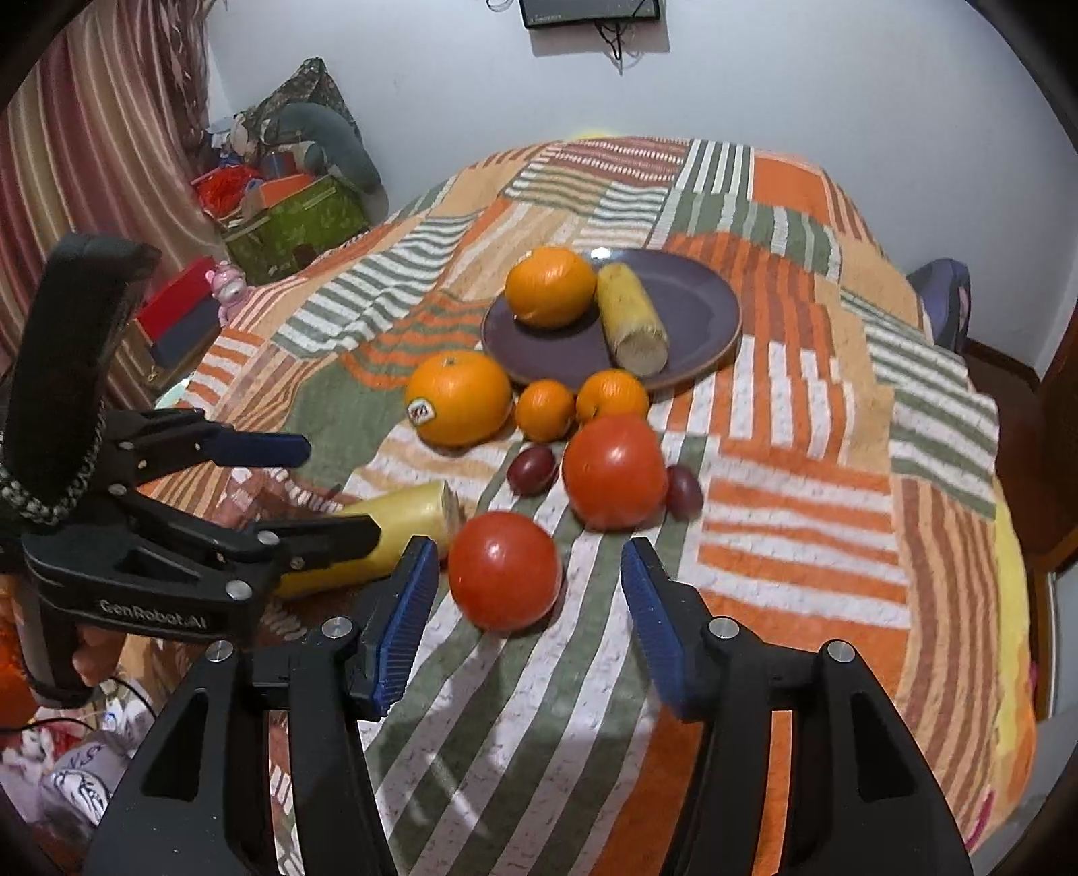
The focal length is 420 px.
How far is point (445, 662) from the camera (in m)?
0.148
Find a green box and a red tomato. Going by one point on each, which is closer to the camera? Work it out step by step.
Green box: pixel (323, 214), depth ~ 127.0 cm
Red tomato: pixel (503, 558), depth ~ 14.5 cm
Depths: 14.5 < 127.0
Answer: red tomato
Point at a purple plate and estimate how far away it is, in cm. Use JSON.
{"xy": [698, 308], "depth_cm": 27.6}
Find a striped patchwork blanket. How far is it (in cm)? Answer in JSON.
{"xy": [840, 448], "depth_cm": 18.6}
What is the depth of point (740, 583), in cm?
15.0
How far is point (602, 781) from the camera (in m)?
0.104
